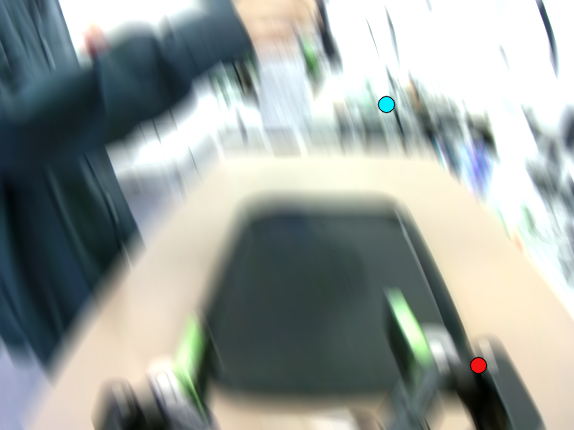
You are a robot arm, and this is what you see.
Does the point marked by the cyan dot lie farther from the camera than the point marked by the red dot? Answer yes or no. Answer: yes
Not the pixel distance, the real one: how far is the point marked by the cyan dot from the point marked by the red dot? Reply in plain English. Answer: The point marked by the red dot lies at a distance from the point marked by the cyan dot of about 232.9 centimetres.
